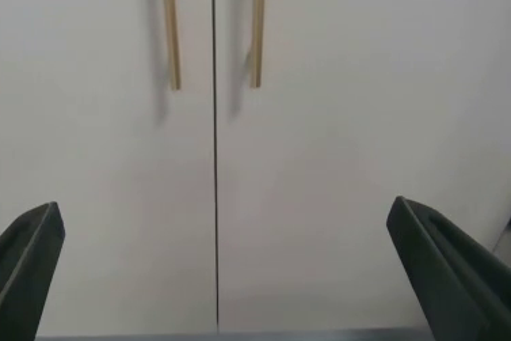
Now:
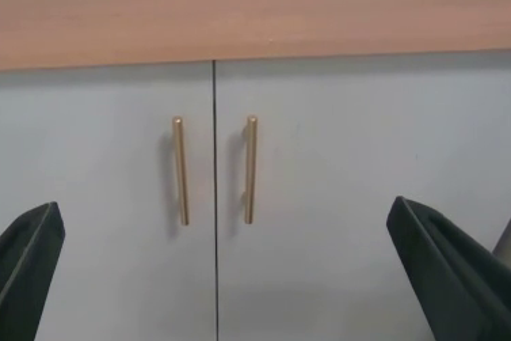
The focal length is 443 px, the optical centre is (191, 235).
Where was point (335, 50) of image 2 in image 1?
out of view
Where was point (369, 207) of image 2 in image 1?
[403, 72]
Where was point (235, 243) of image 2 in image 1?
[238, 127]
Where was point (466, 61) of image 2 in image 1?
out of view
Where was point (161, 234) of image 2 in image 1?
[149, 112]
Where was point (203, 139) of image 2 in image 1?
out of view
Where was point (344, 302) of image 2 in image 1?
[368, 214]
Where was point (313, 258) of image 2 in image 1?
[333, 150]
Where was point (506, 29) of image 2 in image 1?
out of view
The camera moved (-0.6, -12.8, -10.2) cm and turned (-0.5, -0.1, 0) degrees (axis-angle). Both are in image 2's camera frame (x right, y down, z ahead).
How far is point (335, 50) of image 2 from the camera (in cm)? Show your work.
Same point in image 1: out of view, so can't triangulate
Estimated depth ≈ 39.0 cm
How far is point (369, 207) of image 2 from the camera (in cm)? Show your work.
Same point in image 1: (403, 72)
Lens distortion: small
Corrected for the turn = (403, 72) rotated by (0.5, 0.1, 0) degrees = (405, 67)
Parallax in y = 67 - 207 = -140 px
Pixels from centre = 67 - 235 = -168 px
Depth = (focal length * move down - pixels from centre * move ahead) / parallax = (443 * (-12.8) - (-168) * (-10.2)) / (-140) = (-5670.4 - 1713.6) / (-140) = -7384 / (-140) = 52.7 cm
